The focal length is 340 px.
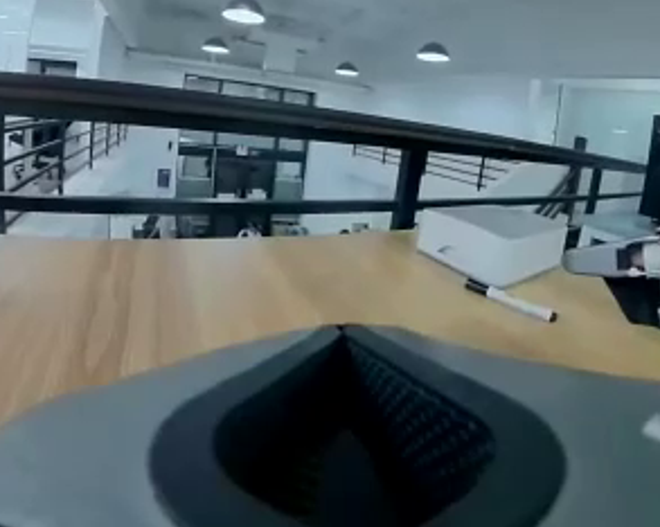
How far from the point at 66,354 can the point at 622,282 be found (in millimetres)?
522

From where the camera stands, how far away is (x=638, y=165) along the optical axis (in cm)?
183.2

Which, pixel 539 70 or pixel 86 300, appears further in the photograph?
pixel 539 70

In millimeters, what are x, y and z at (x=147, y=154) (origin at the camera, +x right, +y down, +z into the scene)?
(-3971, -2166, 6548)

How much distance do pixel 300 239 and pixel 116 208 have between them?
38.5cm

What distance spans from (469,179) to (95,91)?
21.285ft

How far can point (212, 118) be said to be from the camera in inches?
24.11

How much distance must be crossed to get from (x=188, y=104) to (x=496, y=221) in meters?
0.641

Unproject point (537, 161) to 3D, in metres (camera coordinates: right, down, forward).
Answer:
(0.835, -0.370, 1.187)

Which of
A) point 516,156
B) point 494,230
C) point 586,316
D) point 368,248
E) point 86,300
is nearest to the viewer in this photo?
point 86,300

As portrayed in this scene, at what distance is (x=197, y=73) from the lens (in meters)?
6.185

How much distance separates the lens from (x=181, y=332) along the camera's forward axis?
0.362 meters

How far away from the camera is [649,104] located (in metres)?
3.794

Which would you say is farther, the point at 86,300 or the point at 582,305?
the point at 582,305

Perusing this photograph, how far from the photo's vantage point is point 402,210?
95.6 centimetres

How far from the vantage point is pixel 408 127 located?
2.725ft

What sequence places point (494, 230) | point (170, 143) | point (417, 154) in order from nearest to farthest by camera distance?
point (494, 230) < point (417, 154) < point (170, 143)

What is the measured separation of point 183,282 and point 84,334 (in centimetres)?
15.5

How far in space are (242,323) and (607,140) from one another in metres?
6.725

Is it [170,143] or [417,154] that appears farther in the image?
[170,143]

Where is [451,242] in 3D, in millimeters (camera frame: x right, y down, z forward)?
(221, -33, 605)

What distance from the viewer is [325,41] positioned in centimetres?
603.8

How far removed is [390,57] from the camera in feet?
21.692
